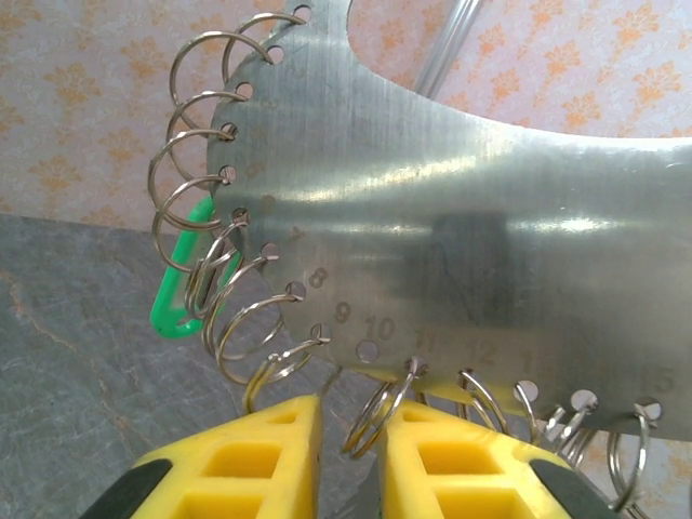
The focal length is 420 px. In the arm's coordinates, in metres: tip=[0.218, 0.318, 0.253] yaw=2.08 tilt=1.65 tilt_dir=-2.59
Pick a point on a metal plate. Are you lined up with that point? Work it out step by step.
Metal plate: pixel (450, 237)
Going straight down, the gripper lands at: (352, 415)
Gap right in the image ≈ 0.000 m
Gap up in the image ≈ 0.002 m
Image right, in the arm's axes = (cos(yaw), sin(yaw)) = (cos(2.08), sin(2.08)) = (-0.487, 0.873)
Image up, in the arm's axes = (-sin(yaw), cos(yaw)) = (-0.873, -0.487)
Move = gap right × image right + gap up × image up = 0.000 × (-0.487, 0.873) + 0.002 × (-0.873, -0.487) = (-0.002, -0.001) m
Target = tip + move = (0.218, 0.318) + (-0.002, -0.001) = (0.216, 0.317) m
Length of the move = √((-0.002)² + (-0.001)²) = 0.002 m
Lined up (within 0.02 m)? 0.002 < 0.02, so yes
